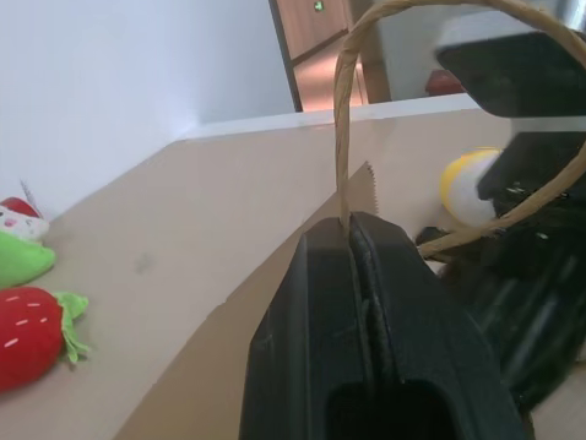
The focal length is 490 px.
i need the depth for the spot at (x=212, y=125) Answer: Around 939 mm.
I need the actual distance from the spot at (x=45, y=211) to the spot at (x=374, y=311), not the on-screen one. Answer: Around 696 mm.
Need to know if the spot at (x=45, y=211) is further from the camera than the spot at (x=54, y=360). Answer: Yes.
